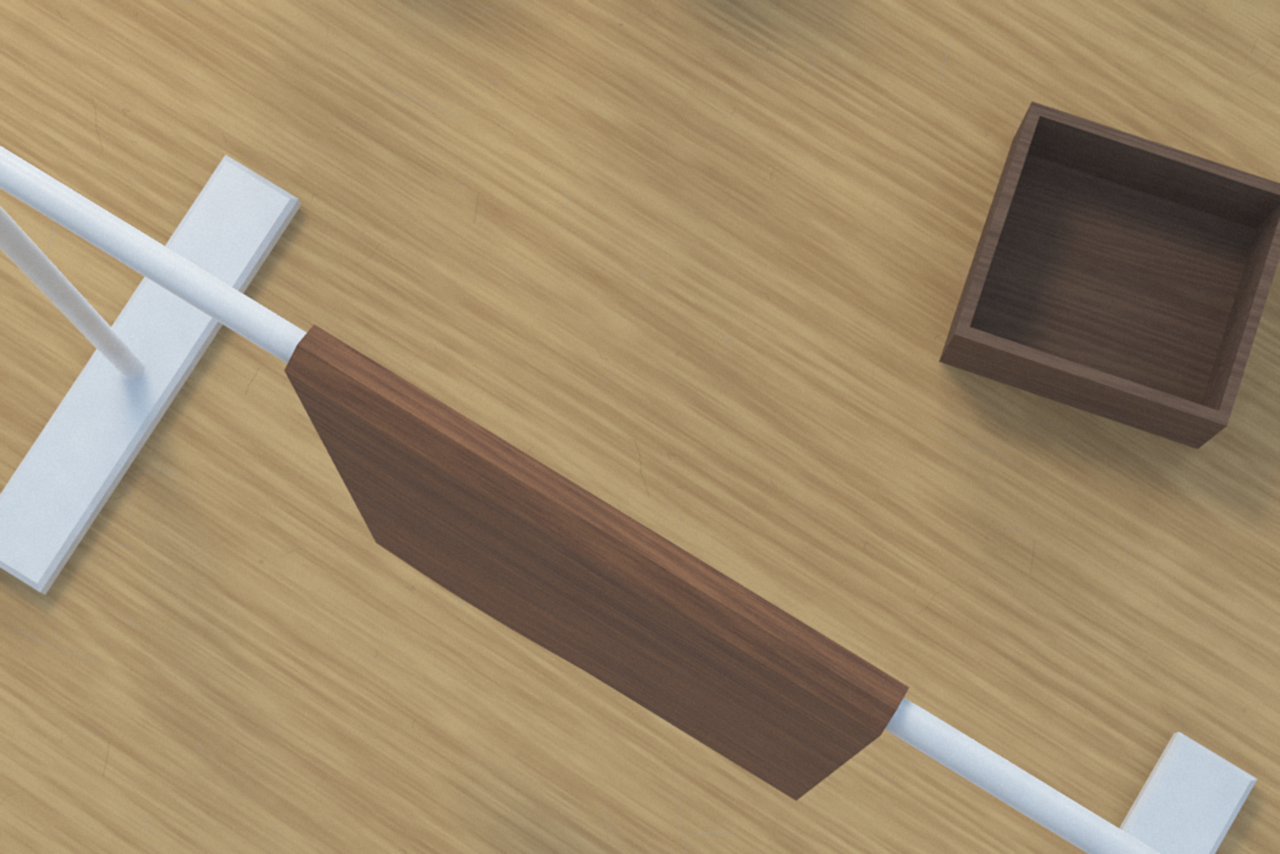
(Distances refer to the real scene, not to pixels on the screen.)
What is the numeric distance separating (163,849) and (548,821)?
12.9 centimetres

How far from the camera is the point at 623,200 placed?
36.87 inches

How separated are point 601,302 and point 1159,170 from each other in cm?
19.5

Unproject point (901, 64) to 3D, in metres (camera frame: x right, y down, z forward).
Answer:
(0.092, -0.128, 0.945)

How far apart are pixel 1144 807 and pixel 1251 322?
6.46 inches

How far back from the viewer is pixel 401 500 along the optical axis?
67.5cm

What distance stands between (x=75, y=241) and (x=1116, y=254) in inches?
14.23

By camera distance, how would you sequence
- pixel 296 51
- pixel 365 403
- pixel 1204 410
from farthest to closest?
pixel 296 51
pixel 1204 410
pixel 365 403

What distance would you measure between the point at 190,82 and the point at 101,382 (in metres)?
0.11

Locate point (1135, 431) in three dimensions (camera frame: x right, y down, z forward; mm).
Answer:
(170, 2, 923)

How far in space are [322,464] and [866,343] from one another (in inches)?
7.55

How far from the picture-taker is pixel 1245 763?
0.90 m

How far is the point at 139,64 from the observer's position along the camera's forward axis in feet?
3.10

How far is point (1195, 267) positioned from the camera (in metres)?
0.93

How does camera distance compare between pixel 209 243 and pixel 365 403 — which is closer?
pixel 365 403

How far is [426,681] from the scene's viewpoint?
35.72 inches

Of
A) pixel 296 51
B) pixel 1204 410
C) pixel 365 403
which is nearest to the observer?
pixel 365 403

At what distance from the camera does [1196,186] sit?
2.987 feet

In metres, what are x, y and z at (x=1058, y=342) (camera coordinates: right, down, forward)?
(0.144, -0.029, 0.925)

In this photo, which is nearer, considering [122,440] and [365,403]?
[365,403]

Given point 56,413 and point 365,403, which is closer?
point 365,403

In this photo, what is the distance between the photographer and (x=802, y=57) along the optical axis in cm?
94.6

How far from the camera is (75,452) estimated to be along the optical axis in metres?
0.91
